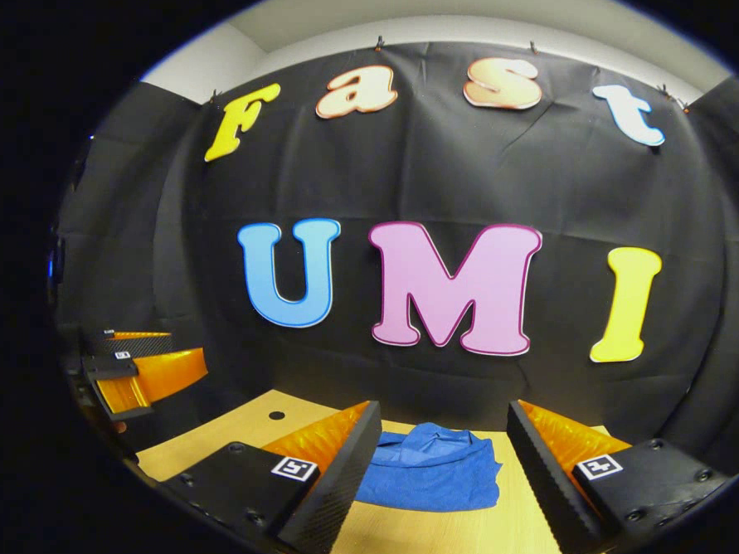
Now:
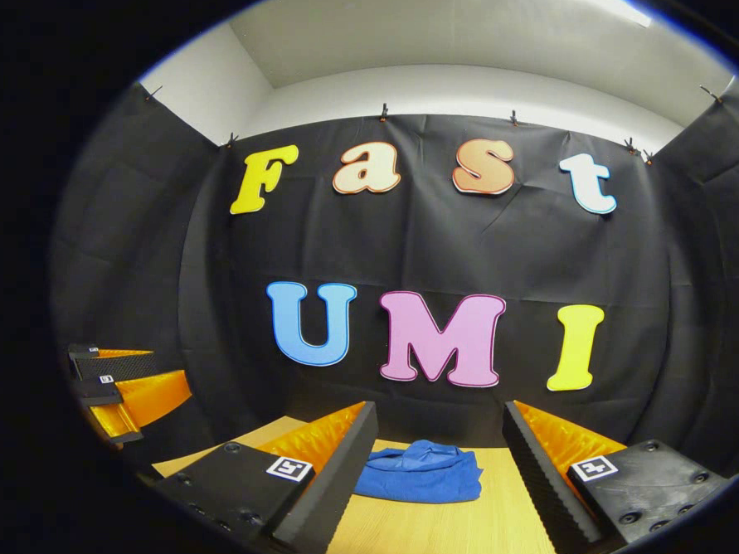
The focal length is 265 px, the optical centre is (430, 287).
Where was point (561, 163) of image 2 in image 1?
[594, 90]
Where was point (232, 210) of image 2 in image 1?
[206, 158]
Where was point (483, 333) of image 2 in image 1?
[510, 279]
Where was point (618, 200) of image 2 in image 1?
[665, 135]
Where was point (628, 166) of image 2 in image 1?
[666, 108]
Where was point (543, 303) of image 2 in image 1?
[590, 242]
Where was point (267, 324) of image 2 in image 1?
[240, 279]
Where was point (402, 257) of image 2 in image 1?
[399, 179]
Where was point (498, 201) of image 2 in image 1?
[523, 117]
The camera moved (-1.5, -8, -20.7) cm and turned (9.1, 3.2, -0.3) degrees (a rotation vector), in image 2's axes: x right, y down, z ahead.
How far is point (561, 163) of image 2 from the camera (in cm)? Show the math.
In image 1: (594, 90)
Lens distortion: too large to triangulate
Depth ~ 75.0 cm
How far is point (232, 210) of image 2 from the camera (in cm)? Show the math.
In image 1: (206, 158)
Lens distortion: too large to triangulate
Depth ~ 79.9 cm
